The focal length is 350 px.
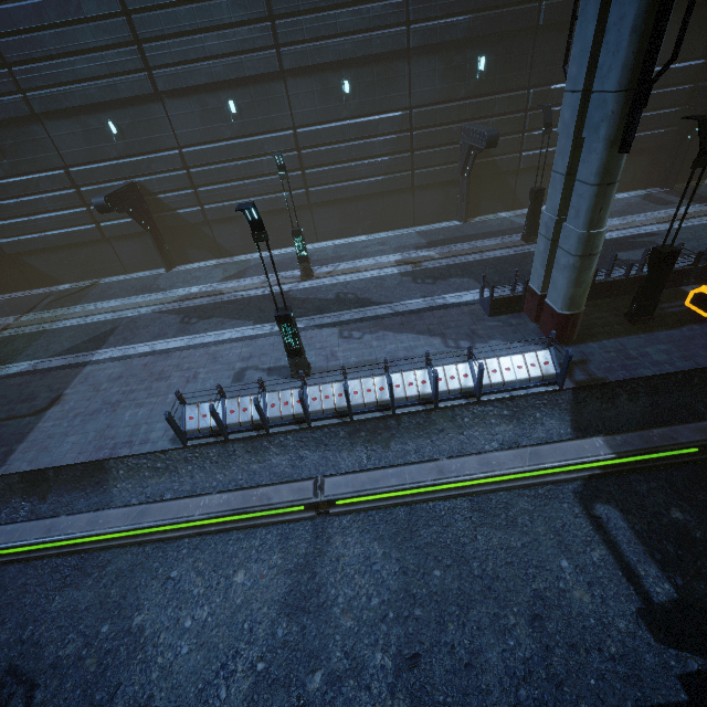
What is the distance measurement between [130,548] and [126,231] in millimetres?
18024

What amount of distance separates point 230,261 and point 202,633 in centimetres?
1843

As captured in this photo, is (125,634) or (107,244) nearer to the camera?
(125,634)

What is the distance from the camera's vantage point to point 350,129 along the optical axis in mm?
18172

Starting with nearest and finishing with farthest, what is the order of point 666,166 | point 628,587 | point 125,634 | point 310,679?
point 310,679 < point 628,587 < point 125,634 < point 666,166

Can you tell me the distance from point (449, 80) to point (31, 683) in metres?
25.2

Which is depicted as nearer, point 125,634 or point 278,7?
point 125,634

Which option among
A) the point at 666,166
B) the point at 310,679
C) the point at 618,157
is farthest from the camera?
the point at 666,166

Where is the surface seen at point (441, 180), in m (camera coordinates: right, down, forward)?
(4.96, -9.77, 19.97)

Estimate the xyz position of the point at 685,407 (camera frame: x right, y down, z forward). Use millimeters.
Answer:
(9156, 1478, 9750)

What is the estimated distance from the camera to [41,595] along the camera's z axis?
8430 millimetres

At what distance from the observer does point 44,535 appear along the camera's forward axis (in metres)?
8.87

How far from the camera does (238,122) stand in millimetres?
17781

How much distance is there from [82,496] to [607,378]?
15282 millimetres

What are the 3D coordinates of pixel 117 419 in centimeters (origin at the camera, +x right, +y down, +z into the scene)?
(-760, 212, 1140)

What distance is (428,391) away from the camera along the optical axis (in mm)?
9992

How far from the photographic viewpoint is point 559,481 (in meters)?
8.81

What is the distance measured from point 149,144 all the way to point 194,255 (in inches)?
235

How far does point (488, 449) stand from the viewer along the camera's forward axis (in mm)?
9727

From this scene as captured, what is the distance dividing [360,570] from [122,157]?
22147 mm

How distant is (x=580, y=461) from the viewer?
8.48 metres

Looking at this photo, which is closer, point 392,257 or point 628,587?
point 628,587

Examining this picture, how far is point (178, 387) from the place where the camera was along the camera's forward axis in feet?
40.3
